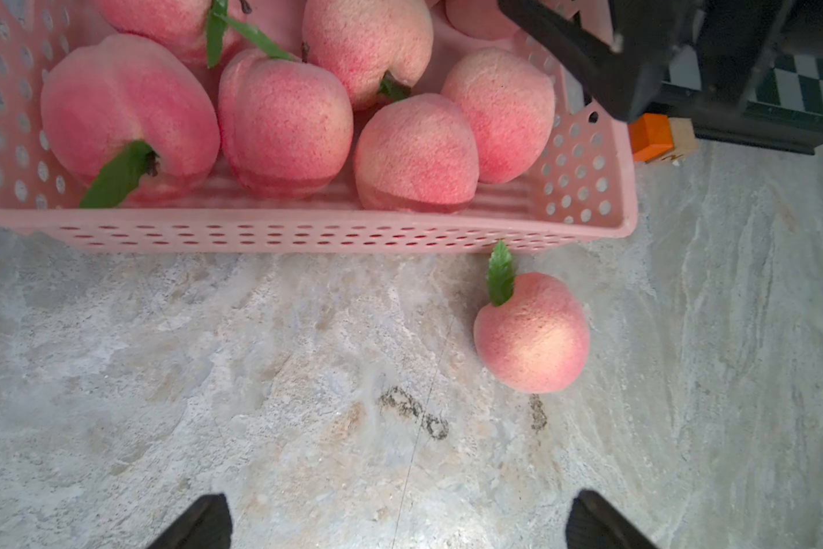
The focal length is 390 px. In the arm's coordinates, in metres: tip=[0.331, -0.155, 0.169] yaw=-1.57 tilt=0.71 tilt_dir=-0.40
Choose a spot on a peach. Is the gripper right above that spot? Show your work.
Peach: at (501, 90)
Going straight down, the gripper lands at: (315, 419)
Gap right in the image ≈ 0.098 m
Gap up in the image ≈ 0.187 m
Image right, in the arm's axes = (cos(yaw), sin(yaw)) = (cos(-1.57), sin(-1.57)) = (0.001, -1.000)
Image up, in the arm's axes = (-sin(yaw), cos(yaw)) = (1.000, 0.001)
Move = gap right · image right + gap up · image up = 0.098 · (0.001, -1.000) + 0.187 · (1.000, 0.001) = (0.187, -0.098) m
Goal = tip + move = (0.331, -0.155) + (0.187, -0.098) = (0.518, -0.253) m
Length of the move = √(0.187² + (-0.098)²) = 0.211 m
Lined up (within 0.02 m)? 0.211 ≥ 0.02, so no
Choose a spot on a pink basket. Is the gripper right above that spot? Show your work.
Pink basket: at (0, 182)
Going straight down, the gripper lands at: (315, 419)
Gap right in the image ≈ -0.136 m
Gap up in the image ≈ 0.101 m
Image right, in the arm's axes = (cos(yaw), sin(yaw)) = (cos(-1.57), sin(-1.57)) = (0.001, -1.000)
Image up, in the arm's axes = (-sin(yaw), cos(yaw)) = (1.000, 0.001)
Move = gap right · image right + gap up · image up = -0.136 · (0.001, -1.000) + 0.101 · (1.000, 0.001) = (0.101, 0.136) m
Goal = tip + move = (0.331, -0.155) + (0.101, 0.136) = (0.432, -0.019) m
Length of the move = √(0.101² + 0.136²) = 0.169 m
Lined up (within 0.02 m)? 0.169 ≥ 0.02, so no
